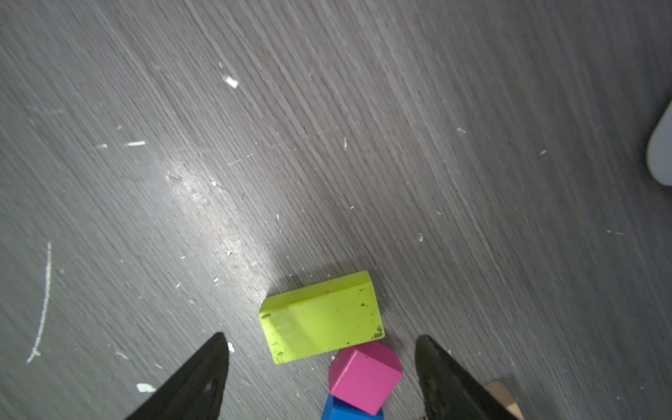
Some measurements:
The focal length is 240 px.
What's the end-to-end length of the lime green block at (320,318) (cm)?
It measures roughly 5.8 cm.
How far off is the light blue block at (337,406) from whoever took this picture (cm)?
Roughly 12.8 cm.
